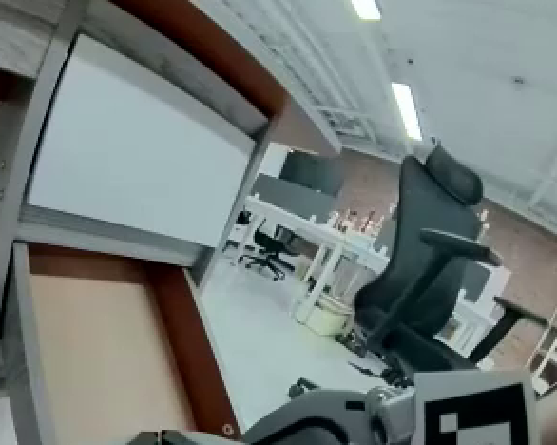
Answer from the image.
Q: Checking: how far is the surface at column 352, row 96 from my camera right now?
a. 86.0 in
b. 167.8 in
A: b
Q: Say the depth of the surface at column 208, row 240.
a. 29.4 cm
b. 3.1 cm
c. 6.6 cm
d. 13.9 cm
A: a
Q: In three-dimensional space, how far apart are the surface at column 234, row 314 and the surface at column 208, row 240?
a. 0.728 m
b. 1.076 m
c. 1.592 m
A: c
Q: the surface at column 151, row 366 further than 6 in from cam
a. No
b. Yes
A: b
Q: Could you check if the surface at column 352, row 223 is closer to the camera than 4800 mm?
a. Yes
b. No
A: a
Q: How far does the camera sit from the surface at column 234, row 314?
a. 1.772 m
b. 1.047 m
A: a
